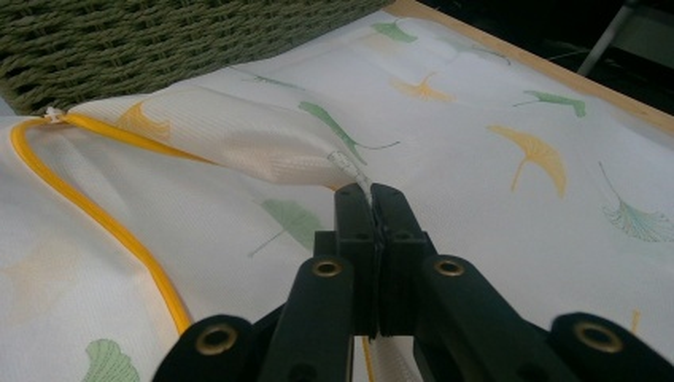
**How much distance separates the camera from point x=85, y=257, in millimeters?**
Approximately 184 millimeters

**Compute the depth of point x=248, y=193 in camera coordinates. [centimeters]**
Approximately 21.8 centimeters

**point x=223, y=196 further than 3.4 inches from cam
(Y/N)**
Y

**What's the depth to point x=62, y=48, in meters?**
Approximately 0.204 meters

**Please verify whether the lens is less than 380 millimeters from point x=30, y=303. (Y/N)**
Y

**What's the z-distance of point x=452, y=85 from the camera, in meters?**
Approximately 0.324 meters

